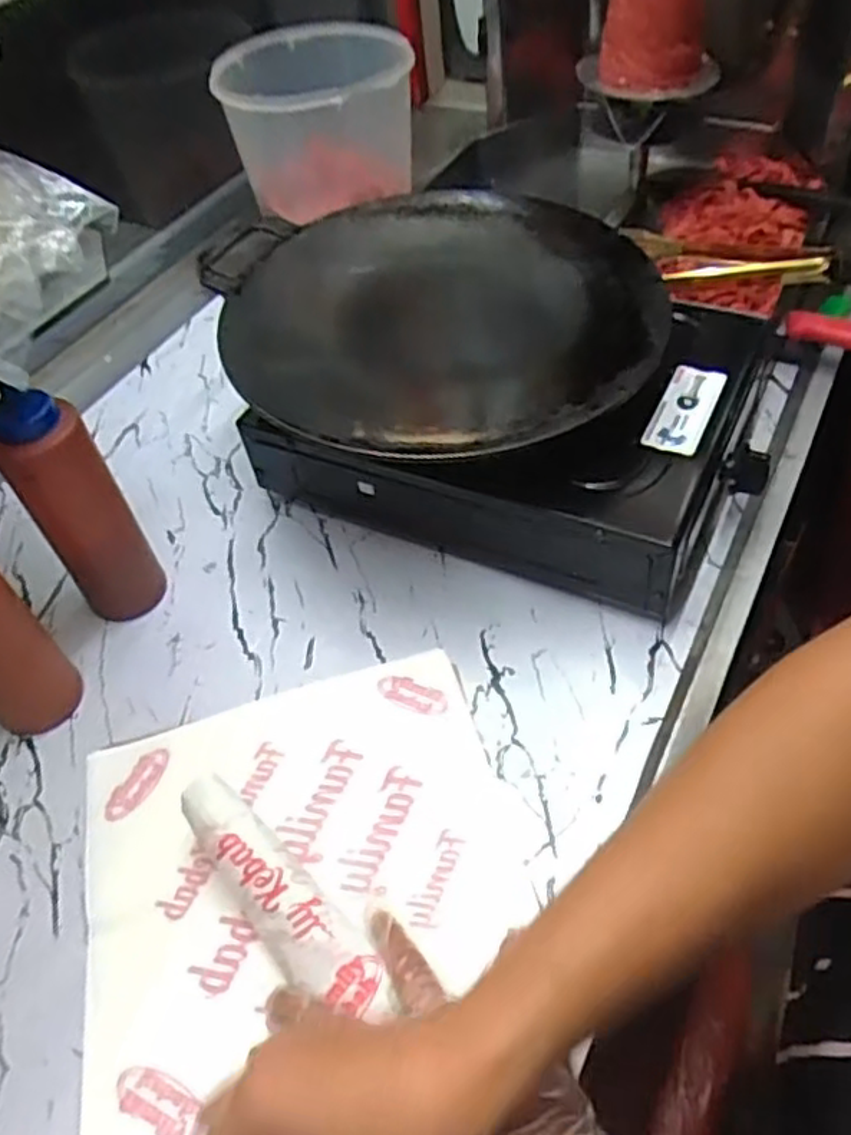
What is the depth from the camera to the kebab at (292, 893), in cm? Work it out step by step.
Edges: (184, 789), (379, 1018)
Real size parallel to the image plane ≈ 17.2 cm
Apparent size = sqrt((379 - 184)^2 + (1018 - 789)^2) = 301 px
Focal length ≈ 830 px
Depth = focal length * real size / apparent size = 830 * 17.2 / 301 = 47.4 cm
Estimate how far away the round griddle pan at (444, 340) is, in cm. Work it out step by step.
Edges: (218, 325), (671, 325)
Real size parallel to the image plane ≈ 35.7 cm
Apparent size = 671 - 218 = 453 px
Depth = focal length * real size / apparent size = 830 * 35.7 / 453 = 65.4 cm
